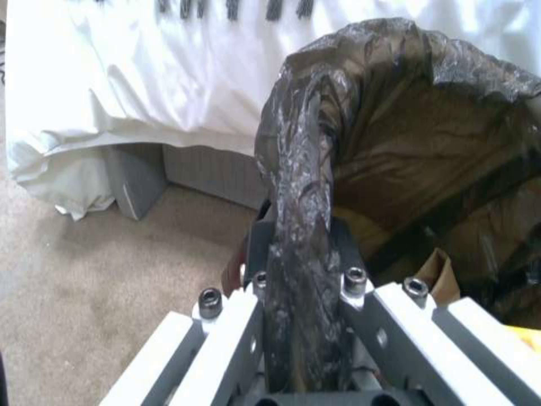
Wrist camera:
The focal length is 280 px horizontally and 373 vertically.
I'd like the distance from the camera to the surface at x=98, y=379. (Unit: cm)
about 50.1 centimeters
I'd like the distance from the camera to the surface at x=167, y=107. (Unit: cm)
about 45.7 centimeters
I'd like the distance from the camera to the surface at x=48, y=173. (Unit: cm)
about 57.5 centimeters
